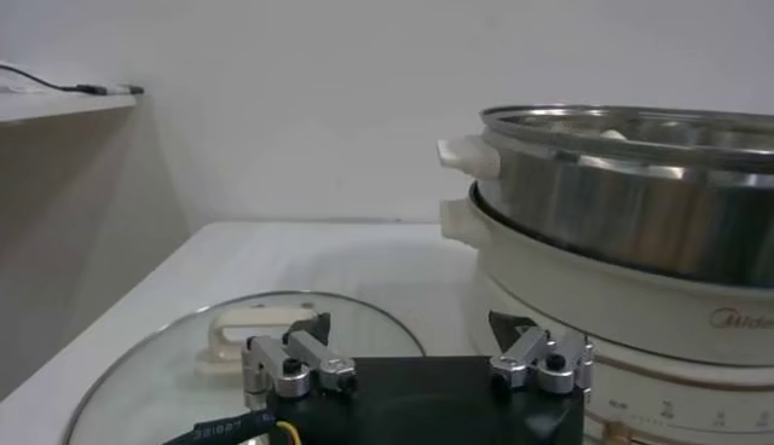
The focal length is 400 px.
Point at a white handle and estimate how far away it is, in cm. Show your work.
Position in the image: (468, 155)
Endpoints: (439, 157), (500, 157)
Apparent size = 500 - 439 = 61 px
True size ≈ 4.5 cm
Depth = focal length * true size / apparent size = 400 * 4.5 / 61 = 29.5 cm
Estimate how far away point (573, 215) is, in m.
0.25
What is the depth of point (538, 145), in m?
0.26
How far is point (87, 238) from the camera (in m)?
0.70
